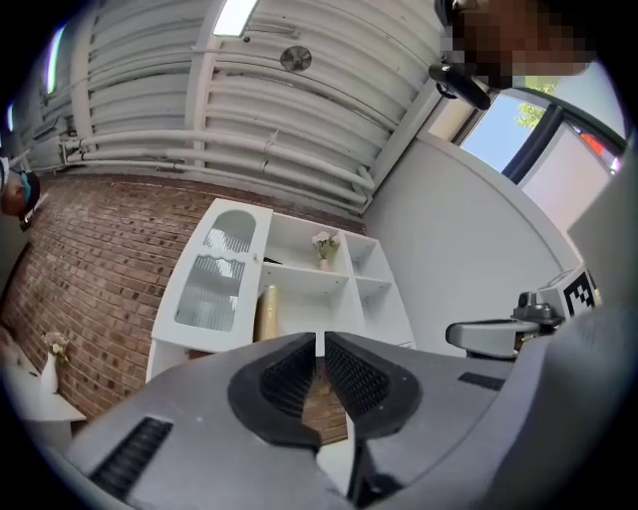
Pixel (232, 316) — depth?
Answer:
41.9 centimetres.
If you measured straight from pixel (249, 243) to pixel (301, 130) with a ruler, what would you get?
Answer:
136.3 centimetres.
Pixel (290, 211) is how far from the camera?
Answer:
138.9 centimetres.
